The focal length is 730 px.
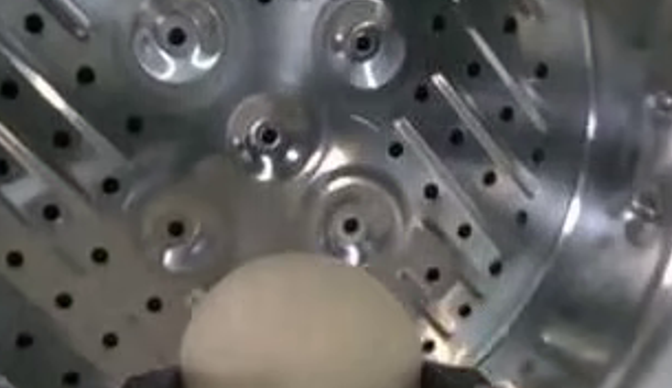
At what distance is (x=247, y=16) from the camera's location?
0.275m

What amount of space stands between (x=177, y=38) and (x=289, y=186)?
2.82 inches

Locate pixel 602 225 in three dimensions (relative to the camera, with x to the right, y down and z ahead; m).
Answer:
(0.109, 0.013, 0.305)

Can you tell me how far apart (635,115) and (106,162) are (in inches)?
8.07

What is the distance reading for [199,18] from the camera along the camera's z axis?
0.269 meters

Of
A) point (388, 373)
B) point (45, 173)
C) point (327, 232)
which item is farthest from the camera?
point (327, 232)

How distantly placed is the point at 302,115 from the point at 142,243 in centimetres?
8.1

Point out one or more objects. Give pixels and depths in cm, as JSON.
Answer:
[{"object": "baozi", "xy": [300, 345], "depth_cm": 22.7}, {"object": "perforated tray", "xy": [239, 51], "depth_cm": 27.6}]

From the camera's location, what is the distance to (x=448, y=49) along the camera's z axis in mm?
300

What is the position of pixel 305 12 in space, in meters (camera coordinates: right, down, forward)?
(-0.012, -0.069, 0.281)

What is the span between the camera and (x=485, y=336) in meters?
0.324

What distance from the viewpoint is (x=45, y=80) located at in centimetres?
25.7

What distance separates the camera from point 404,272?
31.0cm

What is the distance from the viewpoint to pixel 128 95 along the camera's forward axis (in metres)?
0.267

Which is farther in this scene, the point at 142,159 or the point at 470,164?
the point at 470,164

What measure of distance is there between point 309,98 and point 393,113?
36mm

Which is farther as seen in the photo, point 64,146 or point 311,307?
point 64,146

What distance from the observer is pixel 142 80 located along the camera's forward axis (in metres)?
0.267
